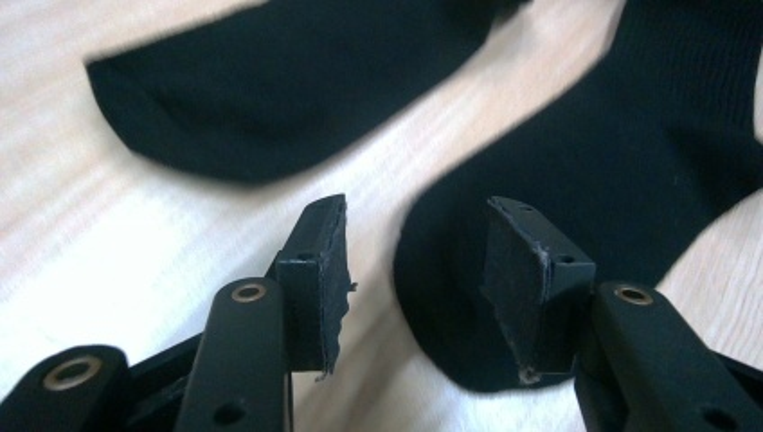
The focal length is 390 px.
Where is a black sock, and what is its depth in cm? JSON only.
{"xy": [634, 159], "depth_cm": 16.4}
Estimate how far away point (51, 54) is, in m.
0.145
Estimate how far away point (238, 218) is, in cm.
13.0
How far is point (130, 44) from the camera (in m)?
0.153
